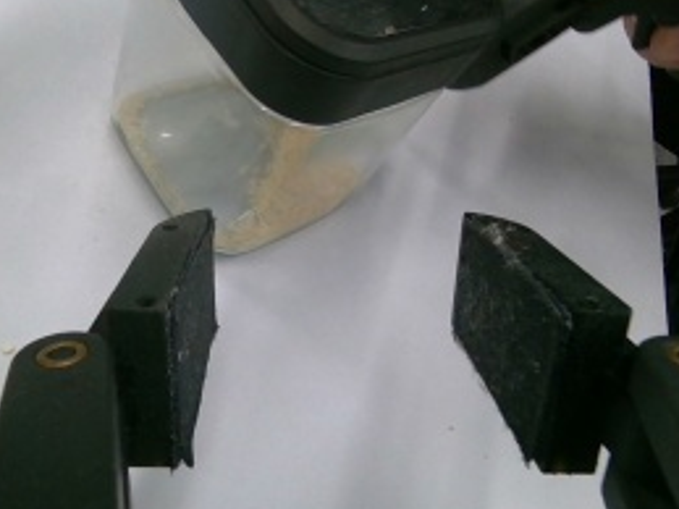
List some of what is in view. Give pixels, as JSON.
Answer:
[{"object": "clear square container", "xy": [250, 158]}]

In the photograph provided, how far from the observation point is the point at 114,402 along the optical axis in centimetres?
6.1

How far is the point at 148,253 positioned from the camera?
89mm

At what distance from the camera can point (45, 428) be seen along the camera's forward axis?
0.055 meters

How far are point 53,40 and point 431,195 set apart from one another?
0.153 m

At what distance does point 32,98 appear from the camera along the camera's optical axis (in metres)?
0.174

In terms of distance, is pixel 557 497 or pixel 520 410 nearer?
pixel 520 410

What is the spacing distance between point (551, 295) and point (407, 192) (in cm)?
15.4

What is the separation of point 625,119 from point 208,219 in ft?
0.985

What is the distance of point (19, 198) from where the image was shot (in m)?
0.157

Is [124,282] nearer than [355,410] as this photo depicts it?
Yes

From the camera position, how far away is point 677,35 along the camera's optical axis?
0.637 feet

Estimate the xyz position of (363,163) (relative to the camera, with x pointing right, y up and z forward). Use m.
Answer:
(0.007, 0.028, 0.179)

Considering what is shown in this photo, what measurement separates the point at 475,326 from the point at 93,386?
6.5 cm

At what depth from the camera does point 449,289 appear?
217 mm

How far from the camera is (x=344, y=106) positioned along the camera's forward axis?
12.2 centimetres

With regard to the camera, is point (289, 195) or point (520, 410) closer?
point (520, 410)

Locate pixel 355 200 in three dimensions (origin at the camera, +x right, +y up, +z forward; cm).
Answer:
(0.5, 2.0, 21.6)
